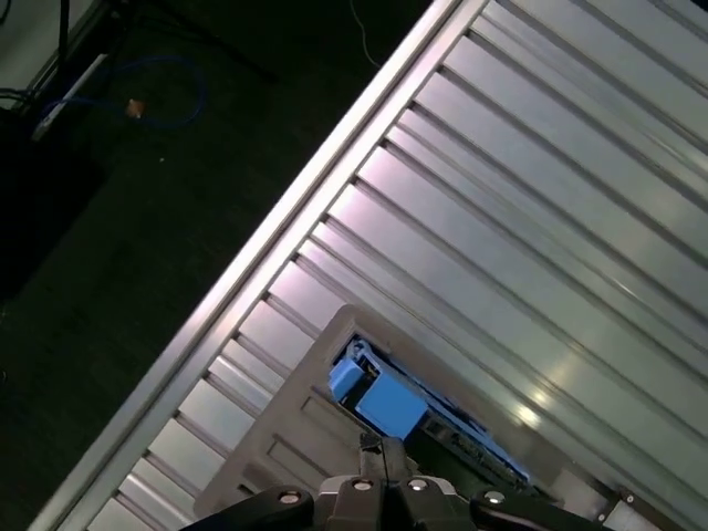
Please tell me the depth of the point at x=603, y=50 as seen from the camera. Use a full sentence.
The camera sees the point at x=603, y=50 at a depth of 36.3 centimetres.
Please tell me the depth of the disk @ x=387, y=404 as seen from the camera. Use a full sentence.
The camera sees the disk @ x=387, y=404 at a depth of 19.6 centimetres.
Please tell me the depth of the point at x=128, y=386 as seen from the camera. Use a full sentence.
The camera sees the point at x=128, y=386 at a depth of 112.3 centimetres.
Please tell me the depth of the point at x=116, y=102 as seen from the camera. Use a full sentence.
The camera sees the point at x=116, y=102 at a depth of 116.6 centimetres.
